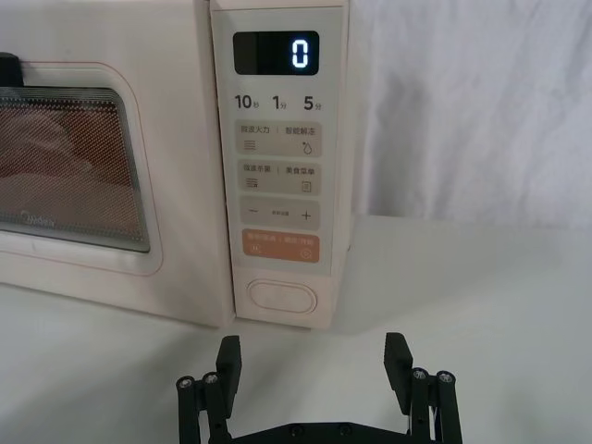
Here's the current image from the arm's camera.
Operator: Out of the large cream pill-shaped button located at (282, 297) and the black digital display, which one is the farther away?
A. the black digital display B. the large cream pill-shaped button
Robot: B. the large cream pill-shaped button
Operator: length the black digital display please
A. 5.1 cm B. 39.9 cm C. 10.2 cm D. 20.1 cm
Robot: A. 5.1 cm
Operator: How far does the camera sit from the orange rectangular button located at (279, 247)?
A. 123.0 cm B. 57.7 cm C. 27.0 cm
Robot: C. 27.0 cm
